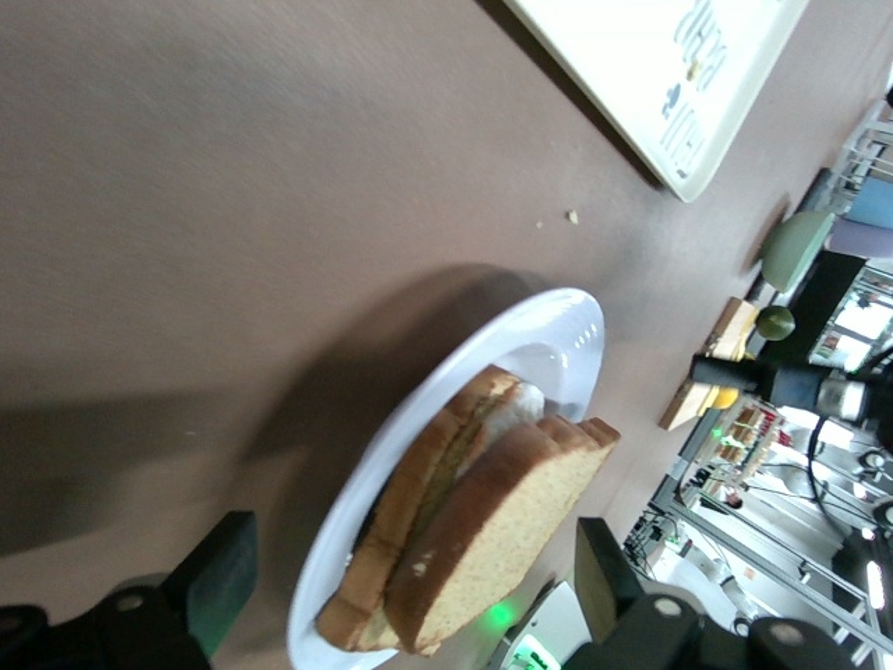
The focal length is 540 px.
1. The gripper stays where it is. In which sideways direction in the picture should the plate @ (547, 338) be moved to line up with it?
Left
2. Is the slice @ (504, 510) within the 80 mm mark from the gripper's fingertips when measured in a straight line?
Yes
3. Is the slice @ (504, 510) located up or down from the plate @ (547, 338), as seen in the picture?
Down
